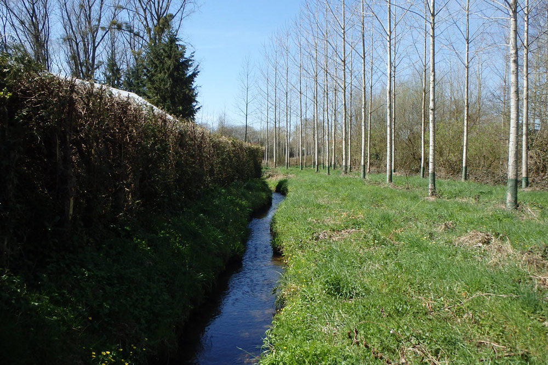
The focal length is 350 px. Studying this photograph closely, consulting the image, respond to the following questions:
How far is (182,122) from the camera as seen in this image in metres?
9.89

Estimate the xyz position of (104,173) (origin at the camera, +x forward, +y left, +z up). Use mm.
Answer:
(5352, 2596, 139)

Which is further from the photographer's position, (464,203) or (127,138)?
(464,203)

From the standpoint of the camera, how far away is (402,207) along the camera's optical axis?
9.66m

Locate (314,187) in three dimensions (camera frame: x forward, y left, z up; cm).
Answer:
(1616, -189, -24)

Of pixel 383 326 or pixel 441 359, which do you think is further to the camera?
pixel 383 326

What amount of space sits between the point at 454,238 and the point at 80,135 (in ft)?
20.6

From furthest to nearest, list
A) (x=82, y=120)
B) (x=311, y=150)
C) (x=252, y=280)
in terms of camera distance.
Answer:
(x=311, y=150) > (x=252, y=280) > (x=82, y=120)

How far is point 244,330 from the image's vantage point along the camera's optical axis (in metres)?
5.21

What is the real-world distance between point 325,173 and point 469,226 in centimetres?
1863

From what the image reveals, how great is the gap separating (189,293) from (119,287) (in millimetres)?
1466

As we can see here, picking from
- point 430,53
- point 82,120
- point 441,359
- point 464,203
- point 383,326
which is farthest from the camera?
point 430,53

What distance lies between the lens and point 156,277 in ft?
16.9

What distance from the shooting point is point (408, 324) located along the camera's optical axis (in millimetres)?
3713

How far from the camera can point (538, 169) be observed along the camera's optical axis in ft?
55.3

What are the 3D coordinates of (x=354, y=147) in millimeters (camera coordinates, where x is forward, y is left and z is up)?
(32656, -7524, 3261)

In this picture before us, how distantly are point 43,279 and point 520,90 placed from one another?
22.6 meters

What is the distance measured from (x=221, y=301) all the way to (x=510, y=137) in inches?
309

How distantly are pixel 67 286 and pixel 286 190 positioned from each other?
16634 mm

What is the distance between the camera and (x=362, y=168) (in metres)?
18.5

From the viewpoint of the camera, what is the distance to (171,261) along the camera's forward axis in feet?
19.2

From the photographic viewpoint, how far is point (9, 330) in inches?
114

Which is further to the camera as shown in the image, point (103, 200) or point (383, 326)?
point (103, 200)
